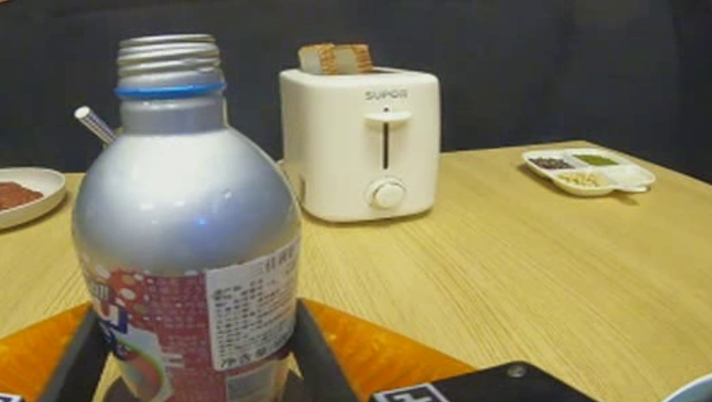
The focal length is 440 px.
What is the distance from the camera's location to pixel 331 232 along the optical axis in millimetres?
435

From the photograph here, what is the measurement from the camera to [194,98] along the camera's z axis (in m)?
0.104

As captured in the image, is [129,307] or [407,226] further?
[407,226]

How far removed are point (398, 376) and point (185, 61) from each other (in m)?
0.109

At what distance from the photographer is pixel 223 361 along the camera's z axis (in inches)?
4.81

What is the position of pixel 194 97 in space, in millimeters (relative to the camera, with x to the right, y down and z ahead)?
(-40, -30, 104)

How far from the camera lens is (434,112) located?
43.0 cm

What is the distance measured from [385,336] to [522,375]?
0.050 meters

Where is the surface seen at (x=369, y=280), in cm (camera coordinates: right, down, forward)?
(1.4, 7.1, 34.9)

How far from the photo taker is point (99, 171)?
0.340 ft

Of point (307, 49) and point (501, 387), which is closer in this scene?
point (501, 387)

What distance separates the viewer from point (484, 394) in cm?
9.1

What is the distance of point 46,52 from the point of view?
64.8 centimetres

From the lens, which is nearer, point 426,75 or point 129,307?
point 129,307

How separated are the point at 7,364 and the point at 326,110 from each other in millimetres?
369

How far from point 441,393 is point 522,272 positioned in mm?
283

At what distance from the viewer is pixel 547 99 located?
0.827 m

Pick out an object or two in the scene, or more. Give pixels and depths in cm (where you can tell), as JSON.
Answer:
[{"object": "thin grey rod", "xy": [94, 124]}, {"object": "small divided dish", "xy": [587, 170]}, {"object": "silver bottle", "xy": [187, 220], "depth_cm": 10.1}, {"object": "wooden table", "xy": [528, 287], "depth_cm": 32.7}, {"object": "white toaster", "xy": [360, 143], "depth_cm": 42.5}]
